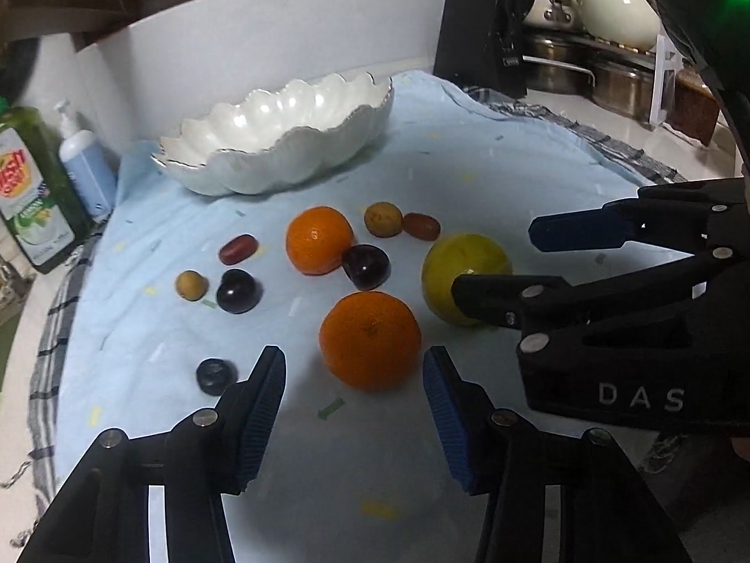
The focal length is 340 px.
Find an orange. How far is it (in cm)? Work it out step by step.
Pixel: (368, 336)
Endpoints: (352, 293), (388, 388)
Span in pixels = √((388 - 352)² + (388 - 293)²) = 102 px
Actual span ≈ 4.6 cm
Distance from the camera = focal length · actual span / span in pixels = 340 · 4.6 / 102 = 15.3 cm
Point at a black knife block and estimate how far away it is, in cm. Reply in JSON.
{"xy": [481, 26], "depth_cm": 39.7}
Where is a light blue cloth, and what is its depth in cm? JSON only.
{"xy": [353, 512], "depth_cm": 10.9}
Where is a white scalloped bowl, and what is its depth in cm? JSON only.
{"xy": [255, 160], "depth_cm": 25.6}
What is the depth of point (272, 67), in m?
0.45
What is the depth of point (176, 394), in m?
0.16
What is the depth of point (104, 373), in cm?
17.8
